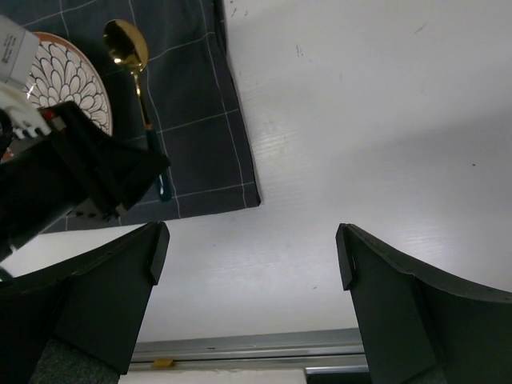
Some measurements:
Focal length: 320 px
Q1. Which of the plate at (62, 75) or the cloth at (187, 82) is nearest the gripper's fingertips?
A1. the cloth

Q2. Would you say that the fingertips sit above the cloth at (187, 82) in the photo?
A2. no

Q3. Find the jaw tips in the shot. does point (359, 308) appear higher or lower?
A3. lower

